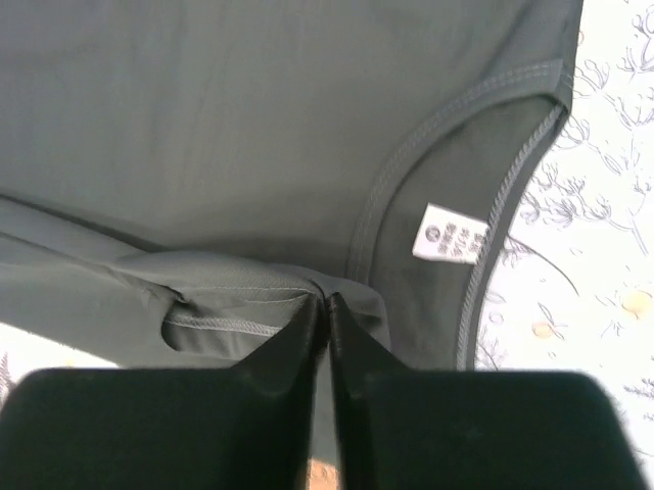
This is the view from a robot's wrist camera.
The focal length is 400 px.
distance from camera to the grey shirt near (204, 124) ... 8.6 inches
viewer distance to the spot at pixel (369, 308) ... 8.3 inches
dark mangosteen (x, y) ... dark mangosteen not found
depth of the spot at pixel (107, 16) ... 8.7 inches
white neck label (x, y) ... (449, 233)
